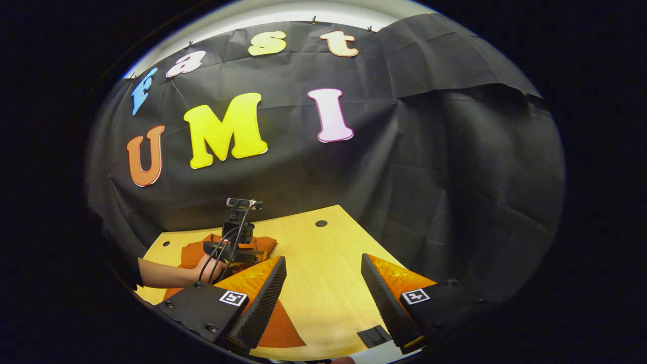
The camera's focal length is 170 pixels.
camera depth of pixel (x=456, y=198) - 0.530 metres
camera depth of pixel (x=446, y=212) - 0.585 metres
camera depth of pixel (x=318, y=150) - 0.731 metres
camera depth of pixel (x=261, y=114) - 0.603 metres
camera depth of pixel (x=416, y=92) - 0.582 metres
